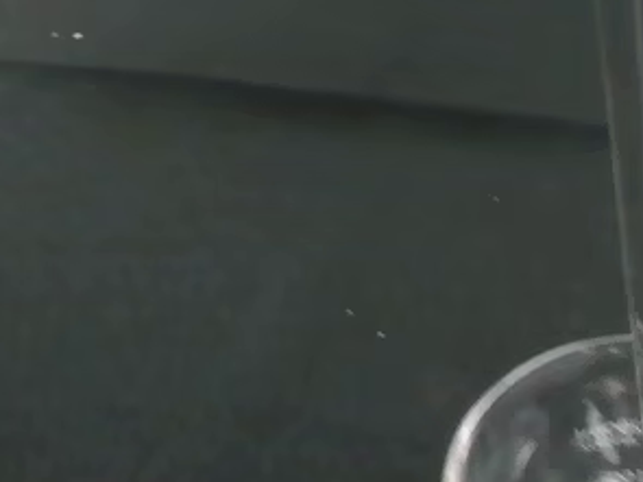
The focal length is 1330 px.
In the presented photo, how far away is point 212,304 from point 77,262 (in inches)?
2.22

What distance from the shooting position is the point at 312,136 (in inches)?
18.83

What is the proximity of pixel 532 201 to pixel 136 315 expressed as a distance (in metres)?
0.13

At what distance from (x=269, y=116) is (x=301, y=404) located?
13.9 cm

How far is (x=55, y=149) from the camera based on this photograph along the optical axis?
1.650ft

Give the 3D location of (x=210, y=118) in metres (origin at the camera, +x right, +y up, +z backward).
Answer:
(-0.041, 0.046, -0.497)

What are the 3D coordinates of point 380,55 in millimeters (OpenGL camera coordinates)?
(22, 71, -506)

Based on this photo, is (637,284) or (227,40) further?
(227,40)

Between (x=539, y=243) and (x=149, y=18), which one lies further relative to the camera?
(x=149, y=18)

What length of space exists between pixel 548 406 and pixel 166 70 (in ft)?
0.99

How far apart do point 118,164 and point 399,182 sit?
0.352 feet

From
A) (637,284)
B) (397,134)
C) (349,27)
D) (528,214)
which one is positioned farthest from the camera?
(349,27)

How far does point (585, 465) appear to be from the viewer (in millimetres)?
274

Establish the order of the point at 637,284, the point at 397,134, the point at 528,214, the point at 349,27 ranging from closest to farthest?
the point at 637,284 < the point at 528,214 < the point at 397,134 < the point at 349,27

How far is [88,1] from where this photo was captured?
1.883ft

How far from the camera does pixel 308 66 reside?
50.9 cm

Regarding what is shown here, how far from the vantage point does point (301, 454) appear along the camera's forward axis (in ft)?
1.23

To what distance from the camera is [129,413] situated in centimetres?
40.1

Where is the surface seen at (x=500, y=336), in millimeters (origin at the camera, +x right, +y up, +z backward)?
(53, -29, -393)

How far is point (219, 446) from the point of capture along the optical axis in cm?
38.5

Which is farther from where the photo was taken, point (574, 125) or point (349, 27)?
point (349, 27)

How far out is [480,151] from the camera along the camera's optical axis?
455 mm

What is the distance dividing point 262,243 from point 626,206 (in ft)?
0.39
